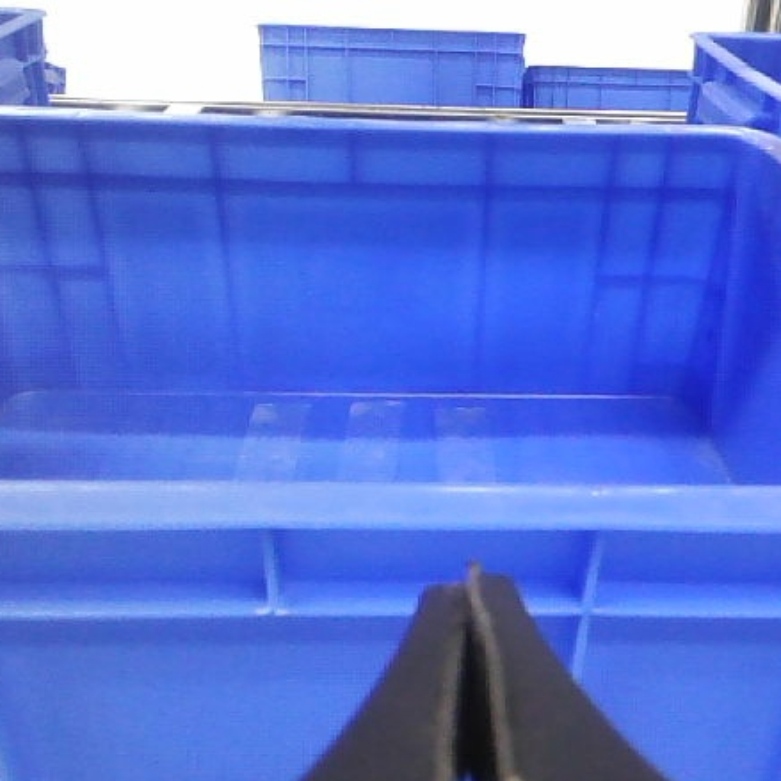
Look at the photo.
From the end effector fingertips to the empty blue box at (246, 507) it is 7.4 centimeters.
